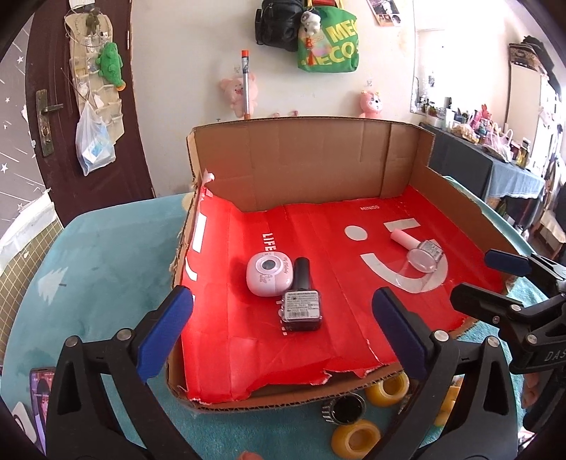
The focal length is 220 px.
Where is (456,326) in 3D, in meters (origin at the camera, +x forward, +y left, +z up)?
(0.153, -0.180, -0.103)

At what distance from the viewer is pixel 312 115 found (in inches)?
45.21

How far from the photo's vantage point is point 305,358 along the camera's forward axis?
15.6 cm

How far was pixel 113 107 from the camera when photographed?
721mm

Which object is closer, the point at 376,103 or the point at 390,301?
the point at 390,301

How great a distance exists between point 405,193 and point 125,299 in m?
0.465

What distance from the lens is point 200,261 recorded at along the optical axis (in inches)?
8.00

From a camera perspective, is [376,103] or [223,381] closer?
[223,381]

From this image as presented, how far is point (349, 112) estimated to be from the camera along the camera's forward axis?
3.753 feet

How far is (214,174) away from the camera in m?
0.282

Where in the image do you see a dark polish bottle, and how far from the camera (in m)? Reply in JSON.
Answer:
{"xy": [301, 308], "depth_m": 0.175}

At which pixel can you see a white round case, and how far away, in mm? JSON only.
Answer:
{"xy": [270, 274], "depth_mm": 201}

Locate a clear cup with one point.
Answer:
[423, 261]

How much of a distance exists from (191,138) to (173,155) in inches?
46.79

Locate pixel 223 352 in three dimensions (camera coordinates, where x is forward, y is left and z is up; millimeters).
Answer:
(146, 45, -99)

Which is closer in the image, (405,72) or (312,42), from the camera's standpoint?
(312,42)

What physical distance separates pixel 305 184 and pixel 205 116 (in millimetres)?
1072

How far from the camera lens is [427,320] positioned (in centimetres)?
17.2

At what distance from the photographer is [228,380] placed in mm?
129

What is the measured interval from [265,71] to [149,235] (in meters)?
1.096

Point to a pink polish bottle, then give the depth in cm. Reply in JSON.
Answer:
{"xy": [410, 241], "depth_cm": 24.7}
